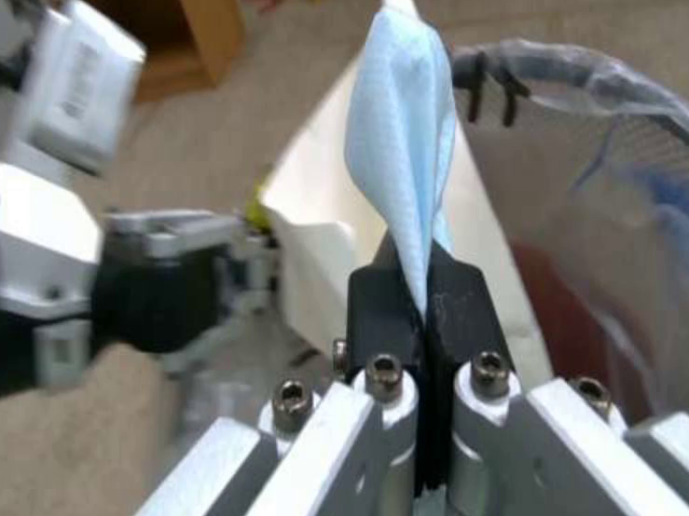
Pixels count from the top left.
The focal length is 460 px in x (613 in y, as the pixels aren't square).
### I want to know how far the light blue mask near (404, 147) is from the camera. In centimeters, please. Answer in a sentence.
Seen from the camera, the light blue mask near (404, 147) lies at a depth of 11.6 cm.

### Depth check: is the spot at pixel (663, 33) in front of the spot at pixel (30, 237) from the camera's point of view? (yes/no)
no

### Along the viewing direction, how far away is the spot at pixel (290, 11)? In centimeters, please. Answer in a sentence.
The z-distance from the camera to the spot at pixel (290, 11) is 158.3 cm.

### Please determine how far apart the light blue mask near (404, 147) and the spot at pixel (290, 11) are. In centimeters, please. Answer in a sentence.
A straight line from the light blue mask near (404, 147) to the spot at pixel (290, 11) would be 160.6 cm long.

### ok so the spot at pixel (340, 241) and the spot at pixel (277, 80), which one is further away from the camera in this shot
Answer in a sentence.
Out of the spot at pixel (340, 241) and the spot at pixel (277, 80), the one further from the camera is the spot at pixel (277, 80).

